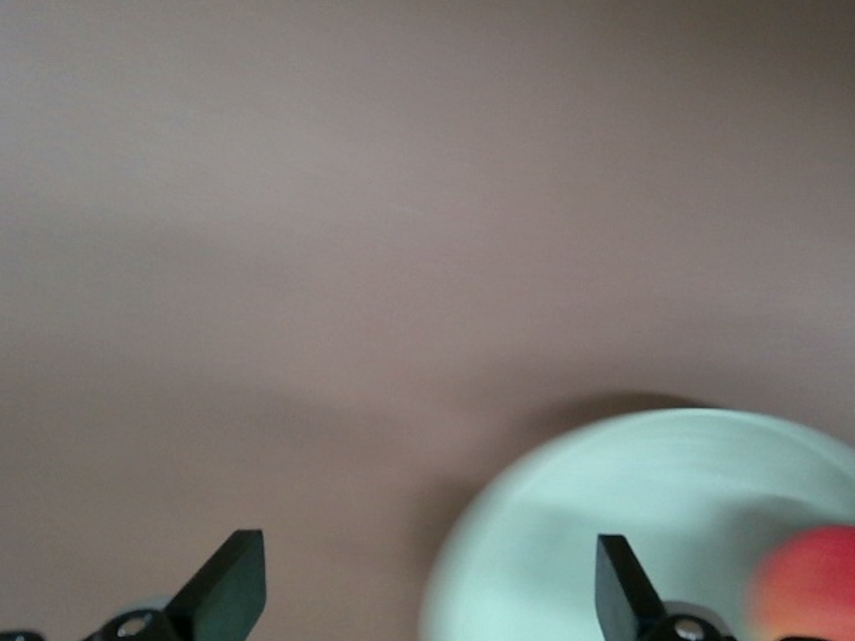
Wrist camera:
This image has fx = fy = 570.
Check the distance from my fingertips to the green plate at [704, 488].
Approximately 15.1 centimetres.
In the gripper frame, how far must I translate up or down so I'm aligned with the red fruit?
Down: 4.3 centimetres.
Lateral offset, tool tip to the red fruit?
Right: 15.8 centimetres.
